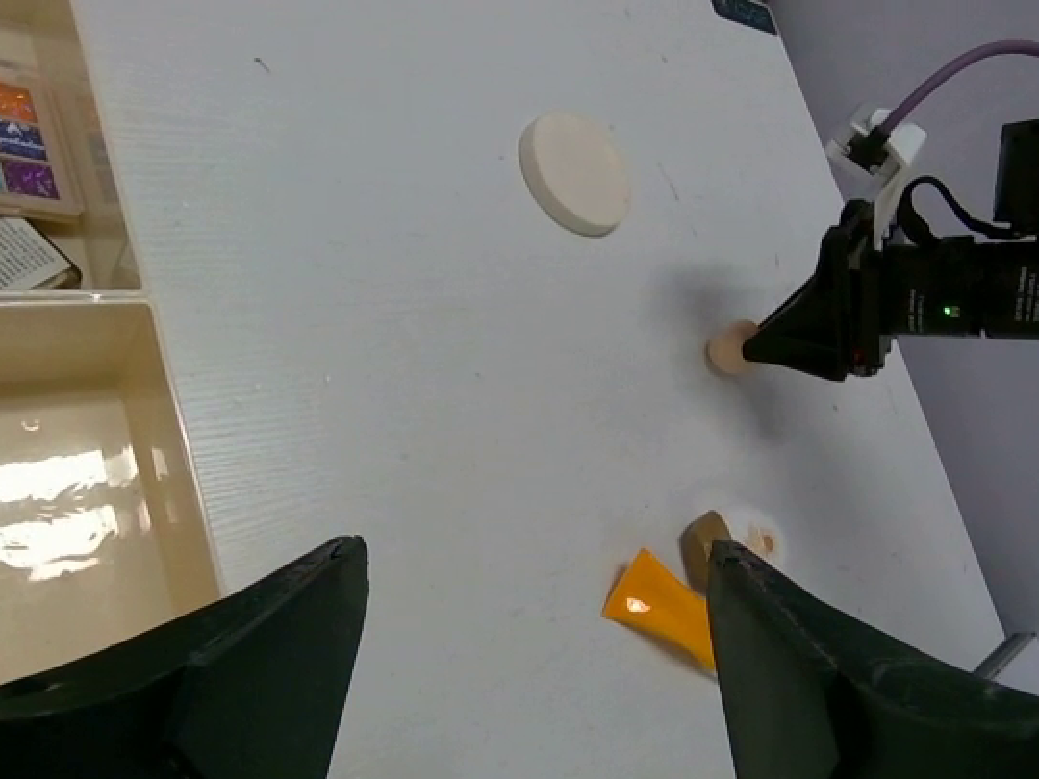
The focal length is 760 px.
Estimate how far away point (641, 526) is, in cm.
47.9
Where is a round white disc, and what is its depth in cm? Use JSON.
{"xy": [572, 164], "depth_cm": 51.4}
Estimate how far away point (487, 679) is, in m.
0.386
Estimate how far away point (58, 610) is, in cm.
28.1
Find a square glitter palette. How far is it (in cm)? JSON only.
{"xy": [12, 154], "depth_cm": 29.3}
